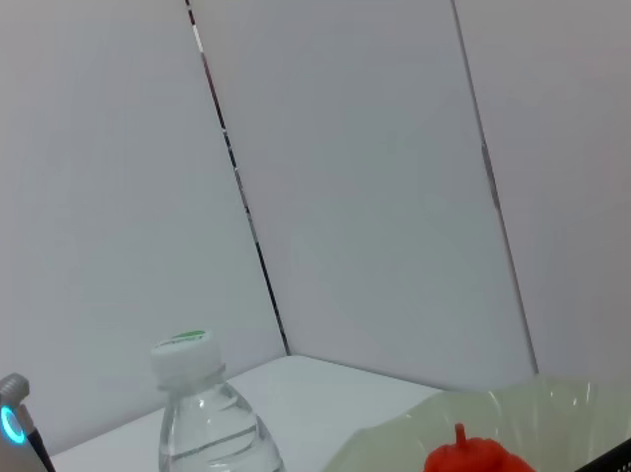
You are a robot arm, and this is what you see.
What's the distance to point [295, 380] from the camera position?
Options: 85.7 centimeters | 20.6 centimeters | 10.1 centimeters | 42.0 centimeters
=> 85.7 centimeters
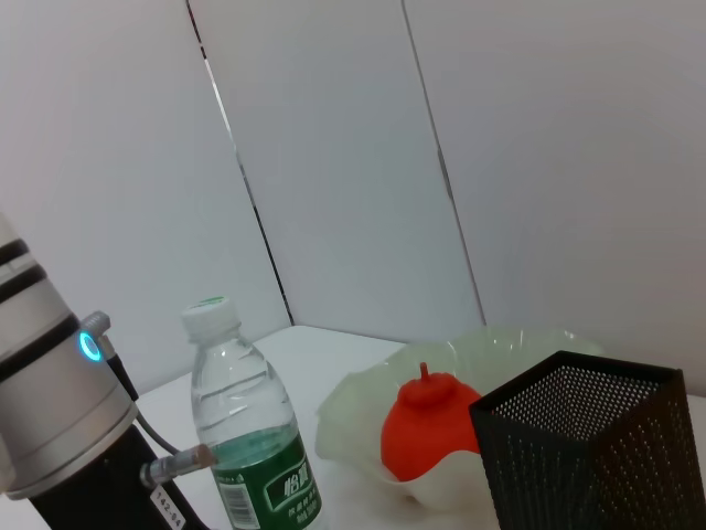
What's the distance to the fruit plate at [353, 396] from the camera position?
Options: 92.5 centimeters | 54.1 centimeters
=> 54.1 centimeters
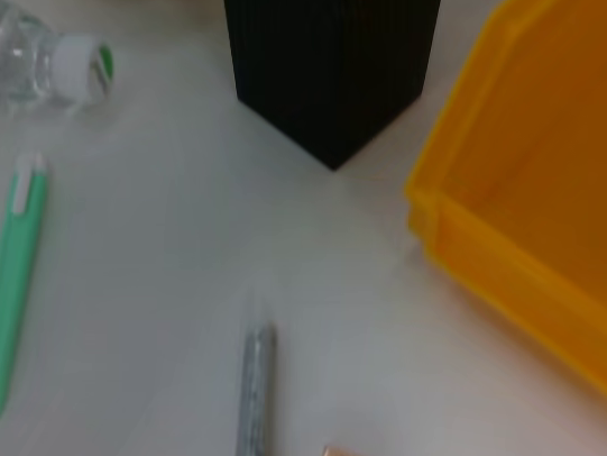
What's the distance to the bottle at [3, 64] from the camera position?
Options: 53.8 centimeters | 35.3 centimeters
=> 35.3 centimeters
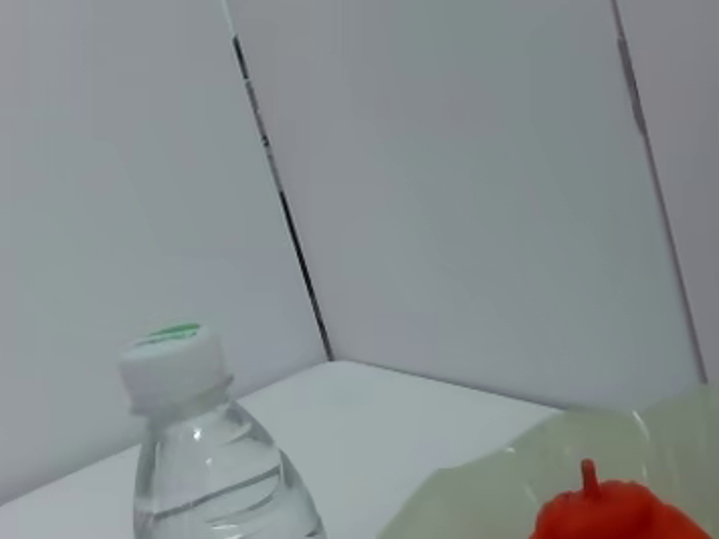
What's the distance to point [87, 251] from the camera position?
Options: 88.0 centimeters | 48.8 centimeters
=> 88.0 centimeters
